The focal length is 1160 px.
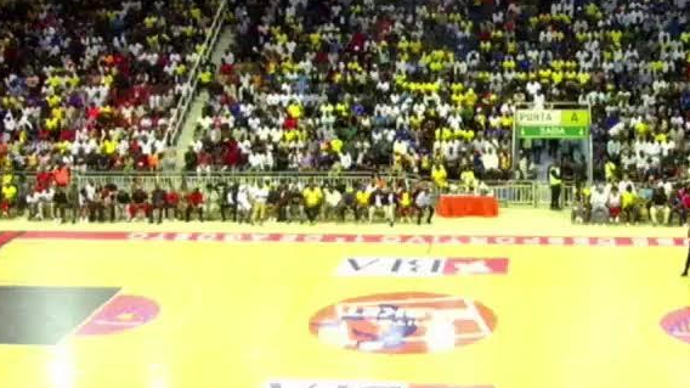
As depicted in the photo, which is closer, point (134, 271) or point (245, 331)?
point (245, 331)

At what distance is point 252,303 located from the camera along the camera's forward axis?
79.7 ft

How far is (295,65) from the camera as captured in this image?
38165mm

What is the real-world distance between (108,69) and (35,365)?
19.5m

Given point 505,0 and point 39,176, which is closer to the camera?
point 39,176

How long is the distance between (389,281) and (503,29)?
1545 cm

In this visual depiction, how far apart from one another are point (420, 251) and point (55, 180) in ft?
37.7

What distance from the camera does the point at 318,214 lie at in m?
31.6

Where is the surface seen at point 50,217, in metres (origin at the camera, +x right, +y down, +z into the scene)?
(-8.15, 0.65, 33.10)

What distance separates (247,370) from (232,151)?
14.3 metres

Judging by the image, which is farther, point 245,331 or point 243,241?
point 243,241

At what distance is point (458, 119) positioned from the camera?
112 feet

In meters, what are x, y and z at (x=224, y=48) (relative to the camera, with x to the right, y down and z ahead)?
(-4.11, -5.00, 40.43)

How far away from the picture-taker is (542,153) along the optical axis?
33.6 m

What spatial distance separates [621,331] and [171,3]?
2583 cm

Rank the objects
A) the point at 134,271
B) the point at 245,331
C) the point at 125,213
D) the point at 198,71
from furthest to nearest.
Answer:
the point at 198,71, the point at 125,213, the point at 134,271, the point at 245,331

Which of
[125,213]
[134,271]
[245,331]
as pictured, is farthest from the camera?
[125,213]

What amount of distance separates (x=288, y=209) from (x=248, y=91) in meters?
6.56

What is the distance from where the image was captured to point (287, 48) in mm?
39215

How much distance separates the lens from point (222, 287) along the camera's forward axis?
2558cm

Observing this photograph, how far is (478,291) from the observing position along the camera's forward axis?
80.7 ft

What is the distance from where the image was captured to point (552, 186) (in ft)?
104

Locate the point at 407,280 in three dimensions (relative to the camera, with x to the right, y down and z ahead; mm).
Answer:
(1397, 1916, 25621)
